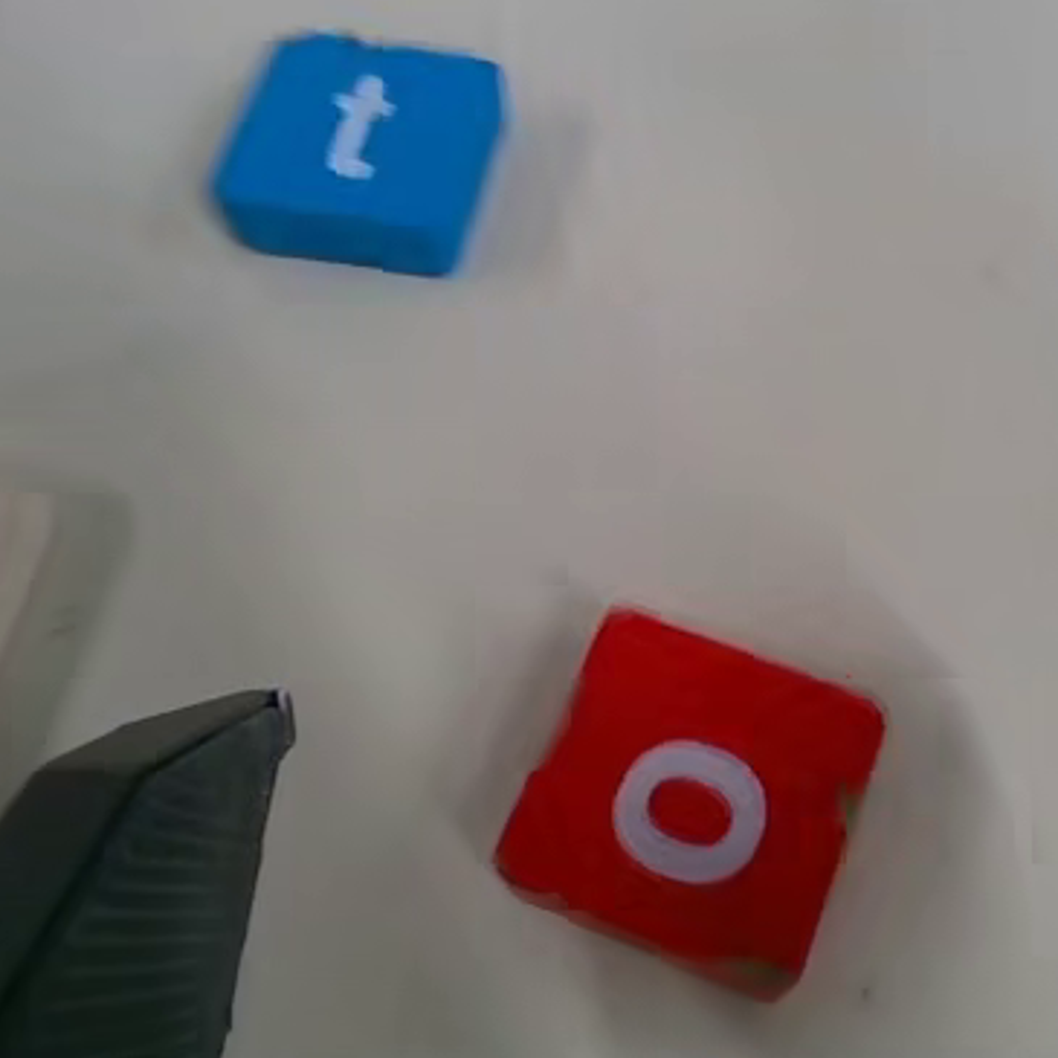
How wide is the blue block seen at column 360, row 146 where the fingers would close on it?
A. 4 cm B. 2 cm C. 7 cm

A.

